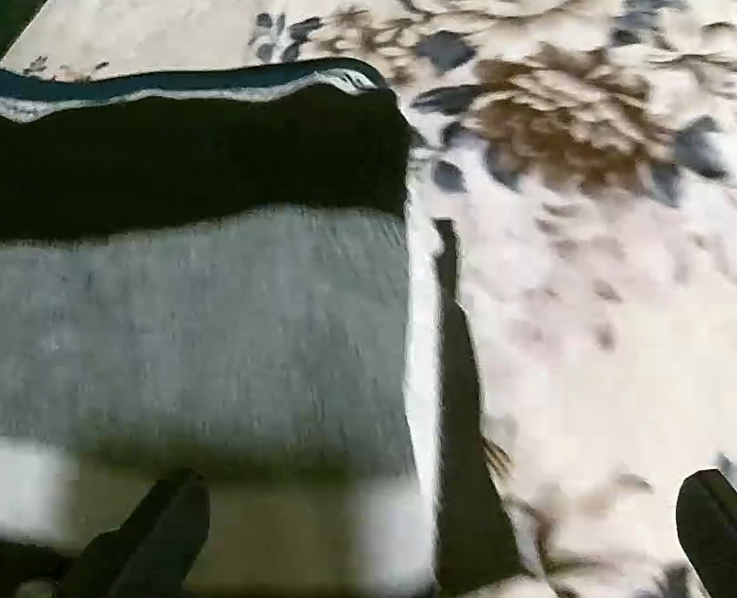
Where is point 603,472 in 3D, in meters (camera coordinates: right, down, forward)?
(0.104, 0.078, 0.228)

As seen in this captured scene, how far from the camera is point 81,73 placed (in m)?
0.37

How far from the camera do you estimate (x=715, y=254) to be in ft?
0.87

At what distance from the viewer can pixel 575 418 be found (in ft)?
0.79

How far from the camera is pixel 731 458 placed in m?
0.22

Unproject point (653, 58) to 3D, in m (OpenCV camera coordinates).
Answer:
(0.193, -0.170, 0.330)

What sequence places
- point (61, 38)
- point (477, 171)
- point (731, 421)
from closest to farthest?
point (731, 421) → point (477, 171) → point (61, 38)

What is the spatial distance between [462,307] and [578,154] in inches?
4.63

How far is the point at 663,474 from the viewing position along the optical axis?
8.85 inches

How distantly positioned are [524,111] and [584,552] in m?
0.24

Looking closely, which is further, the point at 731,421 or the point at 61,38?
the point at 61,38

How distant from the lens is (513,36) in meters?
0.34

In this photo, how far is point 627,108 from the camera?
1.020ft

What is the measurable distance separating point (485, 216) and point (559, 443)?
120 millimetres

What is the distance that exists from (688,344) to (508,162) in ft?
0.45

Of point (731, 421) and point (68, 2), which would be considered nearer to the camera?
point (731, 421)

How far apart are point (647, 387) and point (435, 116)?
190 mm

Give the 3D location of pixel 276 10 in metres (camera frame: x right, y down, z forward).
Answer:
(-0.072, -0.209, 0.370)

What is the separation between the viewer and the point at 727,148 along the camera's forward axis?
295 millimetres

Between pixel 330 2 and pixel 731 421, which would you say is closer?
pixel 731 421

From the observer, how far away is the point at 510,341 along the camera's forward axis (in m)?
0.26

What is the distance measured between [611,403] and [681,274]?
0.08m

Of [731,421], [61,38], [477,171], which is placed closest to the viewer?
[731,421]
